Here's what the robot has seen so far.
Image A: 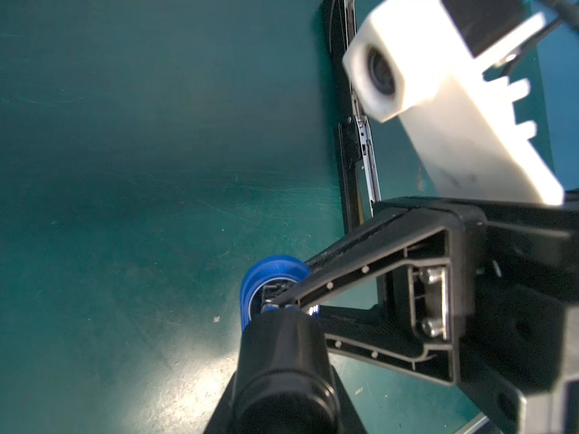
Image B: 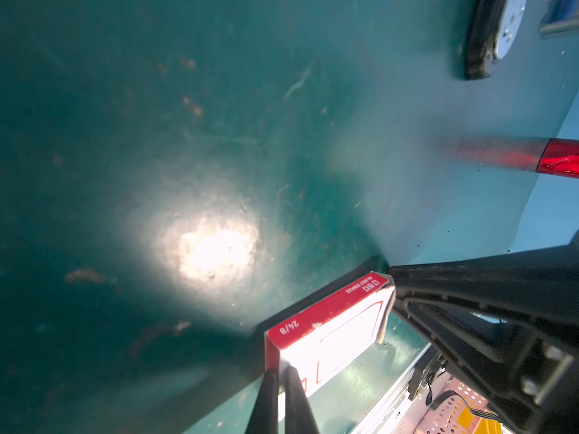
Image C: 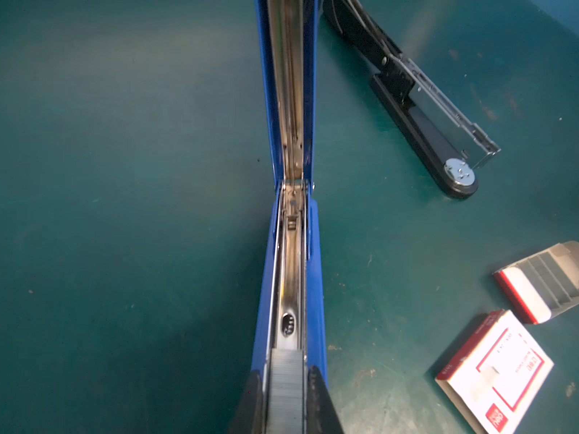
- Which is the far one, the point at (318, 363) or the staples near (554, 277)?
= staples near (554, 277)
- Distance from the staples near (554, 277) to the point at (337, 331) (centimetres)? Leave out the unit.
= 17.9
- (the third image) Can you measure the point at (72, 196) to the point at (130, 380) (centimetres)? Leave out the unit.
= 11.5
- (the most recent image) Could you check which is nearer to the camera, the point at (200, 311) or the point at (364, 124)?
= point at (200, 311)
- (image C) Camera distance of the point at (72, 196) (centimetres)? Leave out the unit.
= 15.4
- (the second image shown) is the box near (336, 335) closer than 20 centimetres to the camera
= Yep.
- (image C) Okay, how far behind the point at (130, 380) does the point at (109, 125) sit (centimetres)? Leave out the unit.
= 6.8
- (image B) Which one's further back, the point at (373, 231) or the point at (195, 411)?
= point at (373, 231)
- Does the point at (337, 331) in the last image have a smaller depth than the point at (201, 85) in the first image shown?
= Yep.
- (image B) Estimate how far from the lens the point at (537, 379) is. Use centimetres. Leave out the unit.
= 9.1
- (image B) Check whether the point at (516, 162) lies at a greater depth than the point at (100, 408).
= Yep.
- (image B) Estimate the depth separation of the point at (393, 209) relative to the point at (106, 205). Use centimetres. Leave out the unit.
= 8.0
